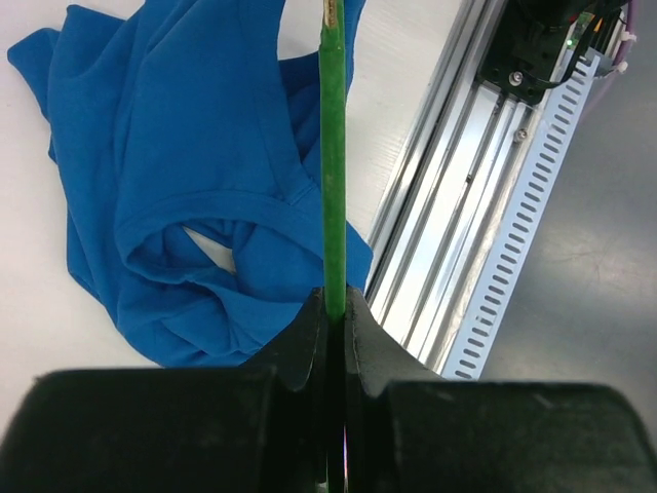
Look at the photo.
From the camera, the spot at (581, 184) is more distant than the spot at (245, 184) by 74 mm.
The spot at (201, 304) and the spot at (545, 92) are 382 mm apart.
In this photo, of the spot at (385, 24) and the spot at (154, 83), the one closer to the camera is the spot at (154, 83).
Of the spot at (545, 92) and the spot at (287, 219), the shallower in depth is the spot at (287, 219).
The spot at (201, 304) appears at a camera distance of 311 mm.
In the real scene, the spot at (581, 184) and the spot at (154, 83) are separated by 408 mm, point to point.
A string stretched from the spot at (287, 219) to the spot at (385, 24) would measure 206 mm.
